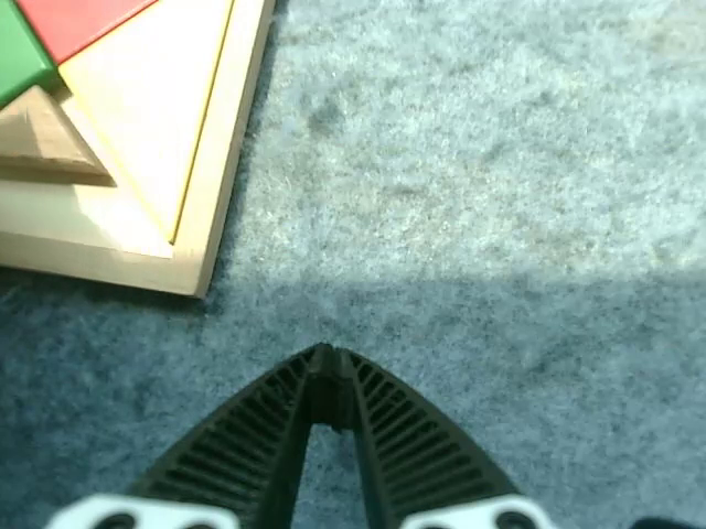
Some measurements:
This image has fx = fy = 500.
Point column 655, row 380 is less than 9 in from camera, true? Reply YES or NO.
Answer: YES.
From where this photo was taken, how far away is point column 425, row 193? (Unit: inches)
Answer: Estimated at 5.8 in.
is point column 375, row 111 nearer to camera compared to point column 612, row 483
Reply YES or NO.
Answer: NO.
